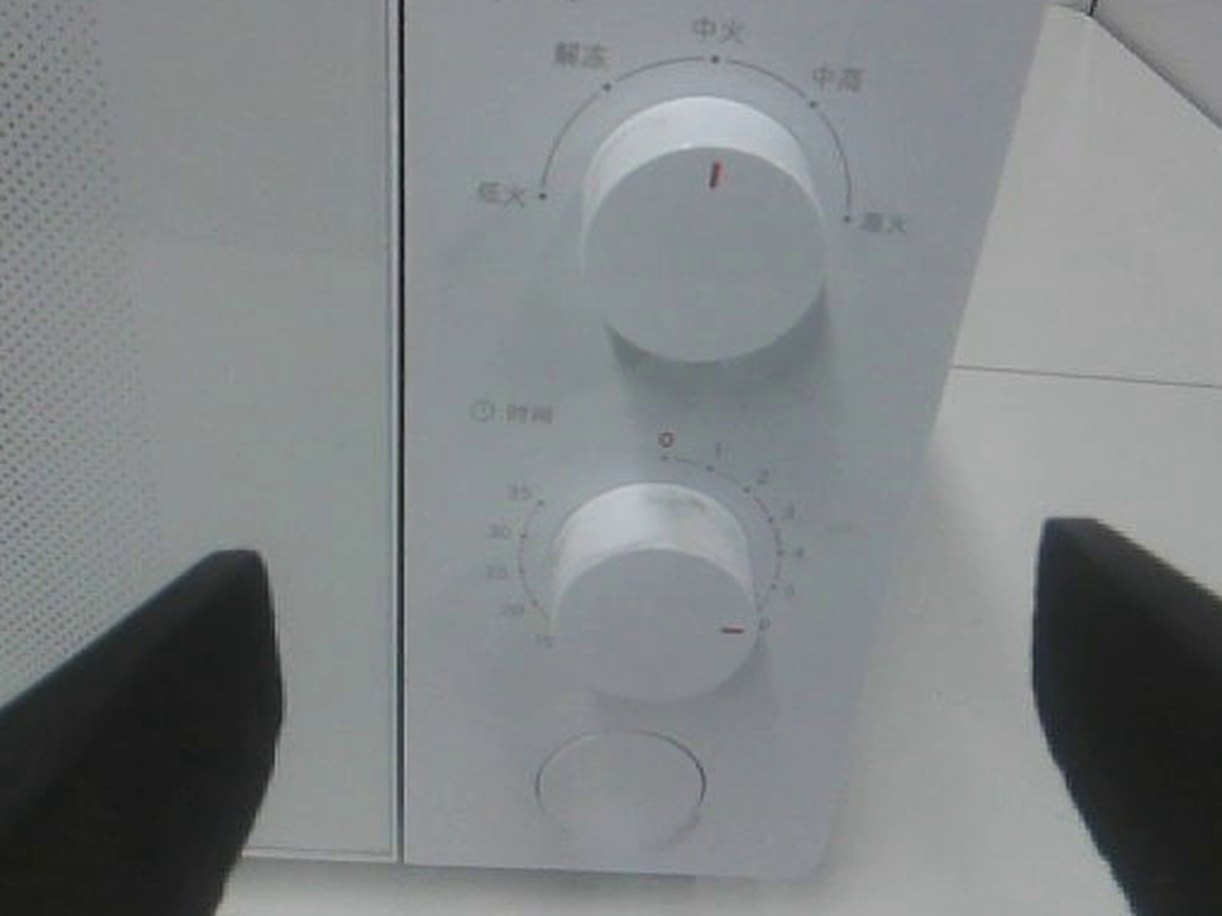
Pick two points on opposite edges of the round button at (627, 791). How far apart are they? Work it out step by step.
Physical span: about 3.5 cm
Edge pixels: (539, 791), (701, 791)
Span in the image = 701 - 539 = 162 px
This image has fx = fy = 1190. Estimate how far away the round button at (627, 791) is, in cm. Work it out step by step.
Depth = focal length * physical span / span in the image = 1190 * 3.5 / 162 = 25.7 cm
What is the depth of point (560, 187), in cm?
18.7
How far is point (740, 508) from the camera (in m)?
0.219
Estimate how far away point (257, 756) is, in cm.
11.1
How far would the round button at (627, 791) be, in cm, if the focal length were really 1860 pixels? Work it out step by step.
Depth = focal length * physical span / span in the image = 1860 * 3.5 / 162 = 40.2 cm
